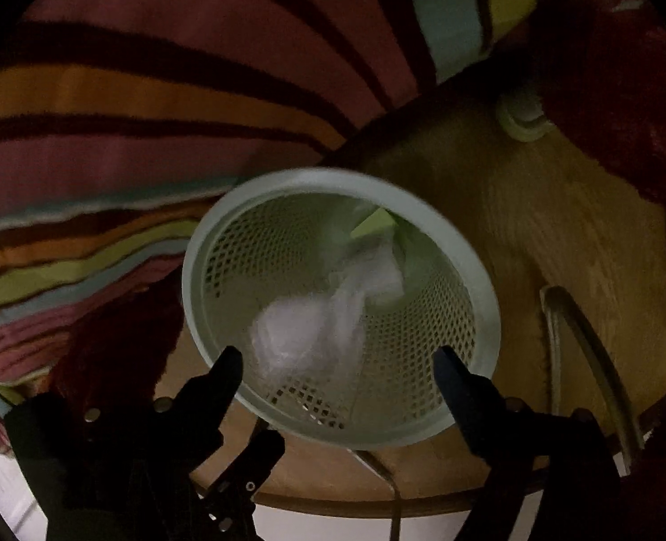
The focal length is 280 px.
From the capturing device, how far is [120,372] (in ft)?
0.799

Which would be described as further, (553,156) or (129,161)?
(553,156)

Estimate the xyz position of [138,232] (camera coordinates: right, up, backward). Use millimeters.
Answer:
(-126, 25, -145)

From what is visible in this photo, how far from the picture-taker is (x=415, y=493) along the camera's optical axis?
23.52 inches

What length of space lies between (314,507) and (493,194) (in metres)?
1.102

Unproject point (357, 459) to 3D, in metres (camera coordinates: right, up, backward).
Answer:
(0.059, -0.486, -0.581)

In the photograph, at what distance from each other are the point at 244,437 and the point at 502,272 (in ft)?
2.491

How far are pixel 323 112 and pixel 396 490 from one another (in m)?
0.906

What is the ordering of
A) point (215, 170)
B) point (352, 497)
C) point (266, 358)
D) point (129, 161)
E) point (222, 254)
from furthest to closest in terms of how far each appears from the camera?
point (352, 497)
point (266, 358)
point (222, 254)
point (215, 170)
point (129, 161)

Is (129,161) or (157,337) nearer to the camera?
(129,161)

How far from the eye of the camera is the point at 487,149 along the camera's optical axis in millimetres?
284

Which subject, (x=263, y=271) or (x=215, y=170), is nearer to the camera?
(x=215, y=170)

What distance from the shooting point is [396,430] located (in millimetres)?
210

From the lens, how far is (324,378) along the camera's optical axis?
0.282m

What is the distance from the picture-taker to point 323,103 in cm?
12.9

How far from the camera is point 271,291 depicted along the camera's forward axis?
30.7cm

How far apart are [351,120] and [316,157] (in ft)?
0.148

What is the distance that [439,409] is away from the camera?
0.628 feet

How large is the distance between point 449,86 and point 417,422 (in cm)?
38.1

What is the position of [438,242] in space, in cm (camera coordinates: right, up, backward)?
(5.4, 1.5, -13.3)

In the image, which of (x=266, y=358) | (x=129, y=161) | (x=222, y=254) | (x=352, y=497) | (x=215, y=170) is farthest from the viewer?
(x=352, y=497)

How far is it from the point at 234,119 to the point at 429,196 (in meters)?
0.284

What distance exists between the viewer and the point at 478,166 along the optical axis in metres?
0.297
